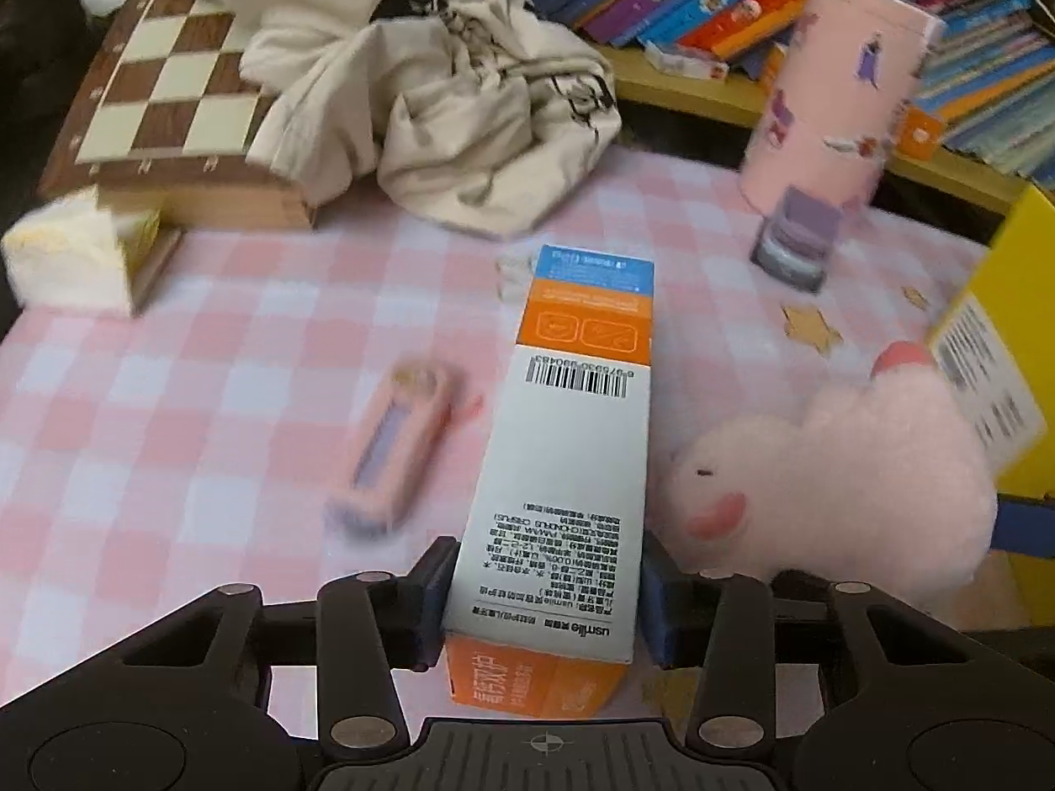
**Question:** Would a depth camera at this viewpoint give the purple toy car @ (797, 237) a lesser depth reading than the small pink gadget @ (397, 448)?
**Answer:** no

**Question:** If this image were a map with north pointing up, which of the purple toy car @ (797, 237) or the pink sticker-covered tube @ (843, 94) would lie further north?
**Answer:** the pink sticker-covered tube

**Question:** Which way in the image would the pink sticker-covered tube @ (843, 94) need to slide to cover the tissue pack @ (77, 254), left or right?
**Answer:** left

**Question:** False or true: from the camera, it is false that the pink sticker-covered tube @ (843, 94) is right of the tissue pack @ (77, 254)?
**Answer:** false

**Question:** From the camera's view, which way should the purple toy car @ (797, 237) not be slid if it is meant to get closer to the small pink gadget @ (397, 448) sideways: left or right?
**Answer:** right

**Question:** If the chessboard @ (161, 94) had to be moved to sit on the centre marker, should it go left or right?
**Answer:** right

